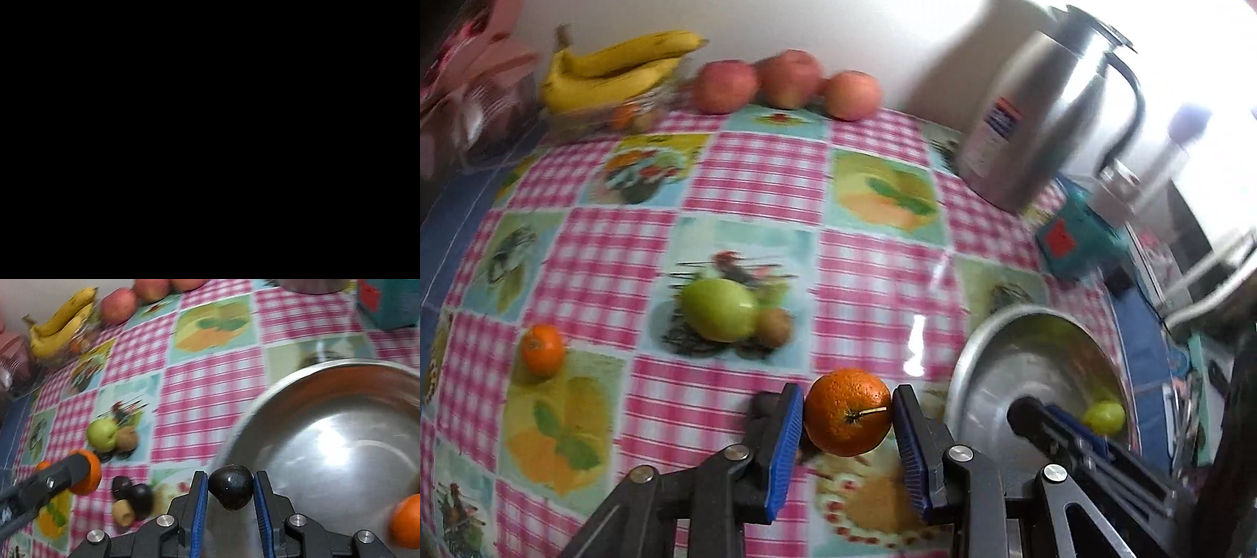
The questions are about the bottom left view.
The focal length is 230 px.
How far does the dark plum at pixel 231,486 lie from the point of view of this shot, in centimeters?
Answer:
12.0
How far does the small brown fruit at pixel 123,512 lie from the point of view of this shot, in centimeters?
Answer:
18.3
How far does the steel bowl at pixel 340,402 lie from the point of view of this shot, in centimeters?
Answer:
17.9
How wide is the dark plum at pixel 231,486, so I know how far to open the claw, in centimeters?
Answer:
2.4
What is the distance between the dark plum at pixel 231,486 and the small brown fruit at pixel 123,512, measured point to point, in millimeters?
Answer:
127
